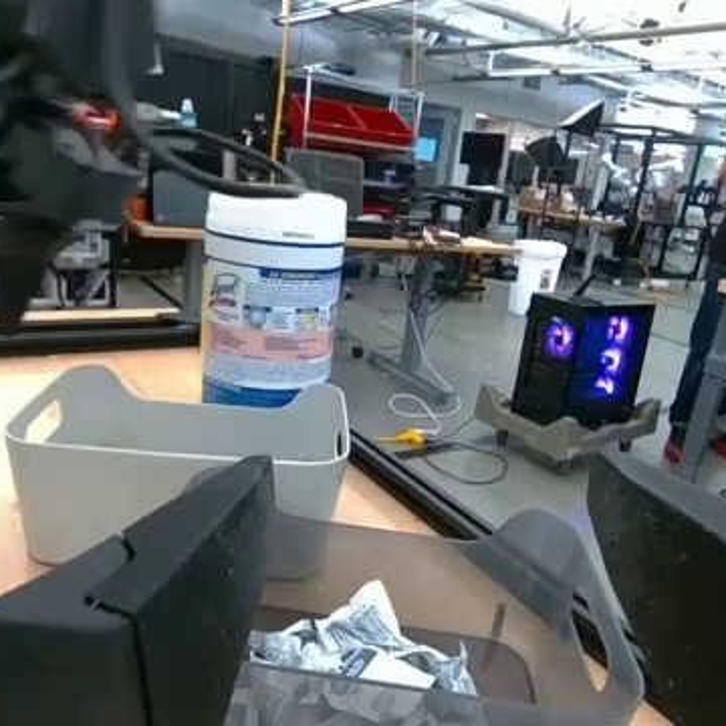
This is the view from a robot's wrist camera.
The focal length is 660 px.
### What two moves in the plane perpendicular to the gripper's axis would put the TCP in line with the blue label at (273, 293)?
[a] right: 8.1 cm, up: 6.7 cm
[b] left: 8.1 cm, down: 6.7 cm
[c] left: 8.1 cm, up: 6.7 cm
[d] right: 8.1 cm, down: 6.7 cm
b

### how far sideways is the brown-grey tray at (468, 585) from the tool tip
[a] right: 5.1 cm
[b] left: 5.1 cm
a

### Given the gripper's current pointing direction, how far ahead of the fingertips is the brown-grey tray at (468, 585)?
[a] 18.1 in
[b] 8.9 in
b

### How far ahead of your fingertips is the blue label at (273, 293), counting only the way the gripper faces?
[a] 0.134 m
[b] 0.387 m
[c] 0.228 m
b

